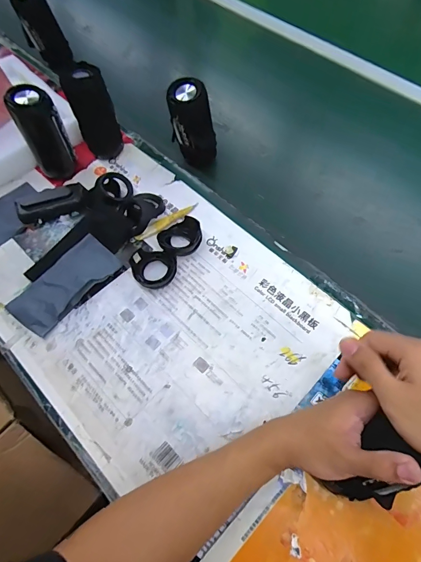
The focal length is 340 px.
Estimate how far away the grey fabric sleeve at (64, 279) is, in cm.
50.6
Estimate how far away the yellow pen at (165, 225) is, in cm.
56.7
